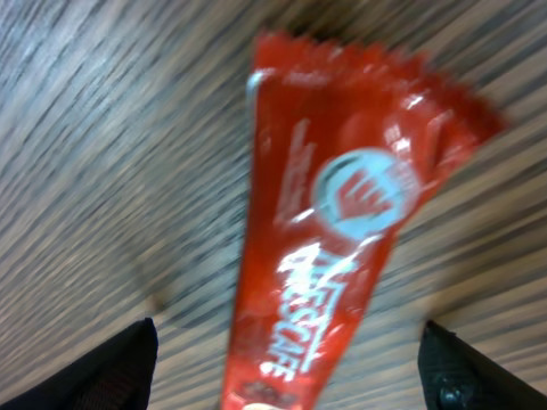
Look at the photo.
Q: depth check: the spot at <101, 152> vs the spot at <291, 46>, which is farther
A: spot at <101, 152>
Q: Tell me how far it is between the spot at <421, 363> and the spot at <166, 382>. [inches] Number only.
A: 3.4
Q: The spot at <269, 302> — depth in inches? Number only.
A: 2.9
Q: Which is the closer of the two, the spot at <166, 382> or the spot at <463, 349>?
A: spot at <463, 349>
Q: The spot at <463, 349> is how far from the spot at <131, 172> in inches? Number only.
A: 3.0
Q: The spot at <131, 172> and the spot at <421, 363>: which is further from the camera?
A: spot at <421, 363>
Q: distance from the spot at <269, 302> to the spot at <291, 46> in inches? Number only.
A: 1.9
